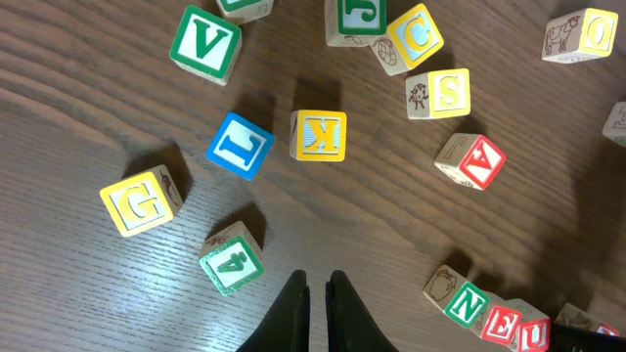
Prompt: Does nudging the blue-framed cube @ x=242, y=143 toward the left edge of the picture mean closing in on the block @ x=142, y=199 sideways?
Response: yes

Prompt: If a tool must reach the block @ x=142, y=199 from the side facing the green-framed cube @ x=355, y=16, is that left or right, from the camera's view?
Response: right

Prompt: Sweeping your gaze from the left side of the picture, which of the blue-framed cube @ x=242, y=143 or the green-framed cube @ x=355, y=16 would you notice earlier?
Response: the blue-framed cube

